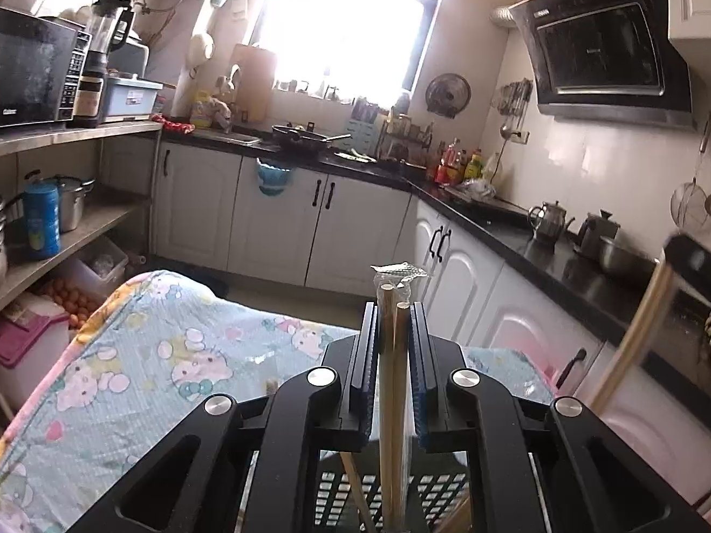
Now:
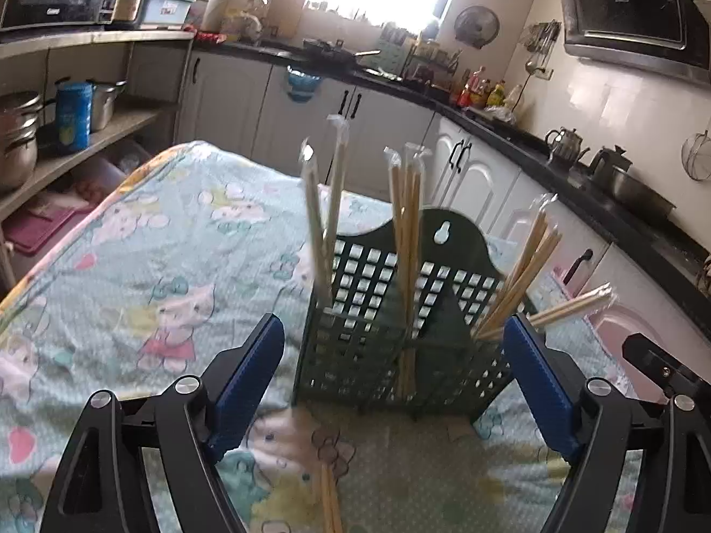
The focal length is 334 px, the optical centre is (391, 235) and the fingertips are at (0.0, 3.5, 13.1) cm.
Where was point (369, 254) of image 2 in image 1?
[324, 476]
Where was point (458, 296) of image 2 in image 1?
[423, 498]
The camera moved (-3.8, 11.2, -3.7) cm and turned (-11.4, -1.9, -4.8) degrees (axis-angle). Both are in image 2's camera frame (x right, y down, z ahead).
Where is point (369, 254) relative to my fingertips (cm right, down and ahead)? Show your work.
In image 1: (324, 476)
Lens distortion: too large to triangulate
Estimated depth ≈ 26.7 cm
Right of the camera = (x − centre x) × depth / focal length = (369 − 391) × 26.7 / 334 = -1.8 cm
Down from the camera = (y − centre y) × depth / focal length = (254 − 235) × 26.7 / 334 = 1.5 cm
From the fingertips = (right, down, depth) − fingertips = (-1.8, 1.5, 26.7) − (0.0, 3.5, 13.1) = (-1.8, -2.0, 13.6) cm
Is that point where the fingertips would close? no
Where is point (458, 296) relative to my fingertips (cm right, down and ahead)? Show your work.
In image 1: (423, 498)
Lens distortion: too large to triangulate
Estimated depth ≈ 28.7 cm
Right of the camera ≈ 5.9 cm
Down from the camera ≈ 5.4 cm
From the fingertips = (right, down, depth) − fingertips = (5.9, 5.4, 28.7) − (0.0, 3.5, 13.1) = (5.9, 1.9, 15.6) cm
Is that point where the fingertips would close? no
